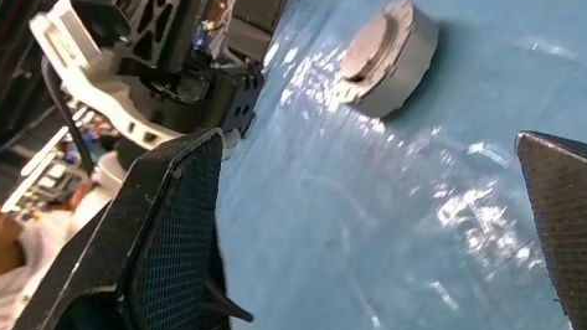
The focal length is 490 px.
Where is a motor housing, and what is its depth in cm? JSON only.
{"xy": [391, 63], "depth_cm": 34.7}
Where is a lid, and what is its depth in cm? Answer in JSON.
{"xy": [374, 35], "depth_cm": 37.8}
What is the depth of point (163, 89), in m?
0.221
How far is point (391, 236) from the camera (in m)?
0.305
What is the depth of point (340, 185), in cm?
39.8
